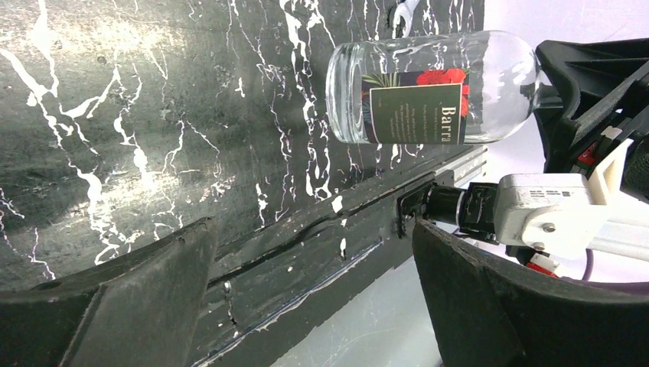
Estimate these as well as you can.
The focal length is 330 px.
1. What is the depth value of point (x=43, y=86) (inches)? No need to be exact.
7 in
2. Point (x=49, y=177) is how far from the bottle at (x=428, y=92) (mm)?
254 mm
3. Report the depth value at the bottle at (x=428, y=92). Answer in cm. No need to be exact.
24 cm
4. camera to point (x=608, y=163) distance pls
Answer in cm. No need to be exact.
18 cm
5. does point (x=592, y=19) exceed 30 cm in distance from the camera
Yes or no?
Yes
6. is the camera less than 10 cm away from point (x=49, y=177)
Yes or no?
No
